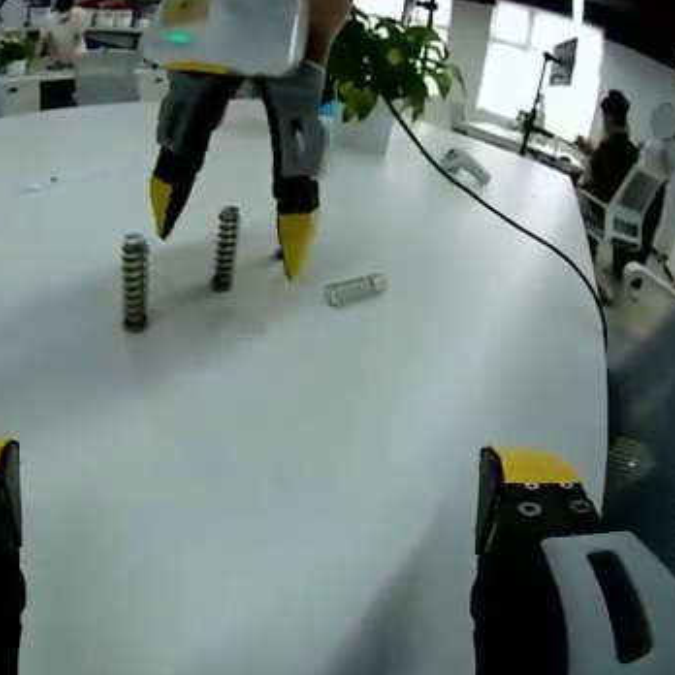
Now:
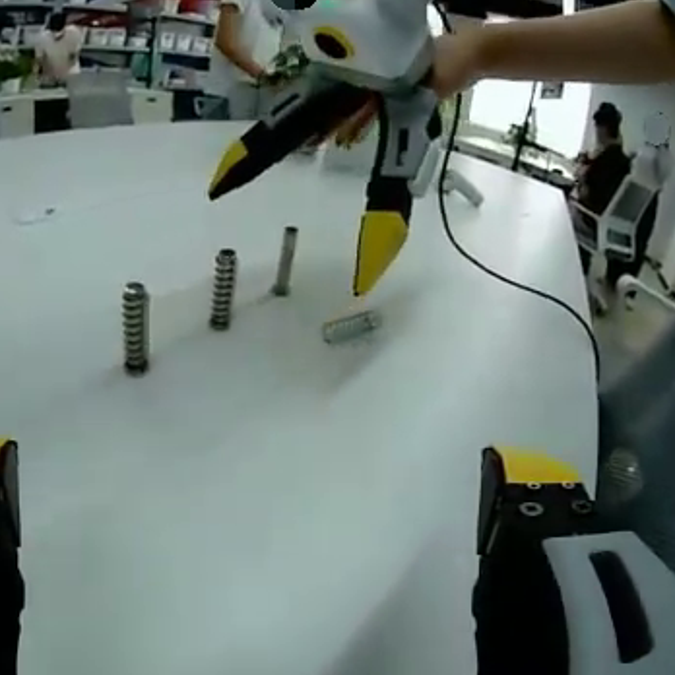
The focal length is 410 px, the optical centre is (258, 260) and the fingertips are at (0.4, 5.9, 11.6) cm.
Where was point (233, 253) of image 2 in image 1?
[236, 210]
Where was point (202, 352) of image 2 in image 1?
[204, 313]
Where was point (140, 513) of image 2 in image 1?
[138, 477]
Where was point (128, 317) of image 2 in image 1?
[128, 270]
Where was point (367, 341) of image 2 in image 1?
[373, 305]
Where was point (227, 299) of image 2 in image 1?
[230, 258]
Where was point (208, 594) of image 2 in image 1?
[206, 566]
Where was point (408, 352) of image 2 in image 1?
[414, 319]
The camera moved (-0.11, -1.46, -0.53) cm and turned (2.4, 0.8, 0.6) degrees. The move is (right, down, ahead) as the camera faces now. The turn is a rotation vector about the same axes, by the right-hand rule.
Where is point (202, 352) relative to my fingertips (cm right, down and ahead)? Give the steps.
In image 1: (204, 313)
Lens distortion: small
Without the rotation = (204, 313) rotated by (-2.4, -0.8, -0.6) degrees = (198, 331)
Parallax in y = 331 − 352 = -21 px
Pixels from centre = 331 − 260 = 71 px
Depth = (focal length × move down − pixels from centre × move ahead) / parallax = (410 × (-1.46) − 71 × (-0.53)) / (-21) = (-598.6 − (-37.63)) / (-21) = -560.97 / (-21) = 26.7 cm
Right of the camera = (x − centre x) × depth / focal length = (202 − 258) × 26.7 / 410 = -3.6 cm
Down from the camera = (y − centre y) × depth / focal length = (352 − 260) × 26.7 / 410 = 6.0 cm
Offset = (right, down, depth) − fingertips = (-3.6, 6.0, 26.7) − (0.4, 5.9, 11.6) = (-4.0, 0.1, 15.1) cm
If I closed now, would that point be between the fingertips? no
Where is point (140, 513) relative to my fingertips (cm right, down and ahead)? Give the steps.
In image 1: (138, 477)
Lens distortion: too large to triangulate
Estimated depth ≈ 15.2 cm
Right of the camera ≈ -5.2 cm
Down from the camera ≈ 11.2 cm
Offset = (right, down, depth) − fingertips = (-5.2, 11.2, 15.2) − (0.4, 5.9, 11.6) = (-5.6, 5.3, 3.6) cm
If I closed now, would that point be between the fingertips? no
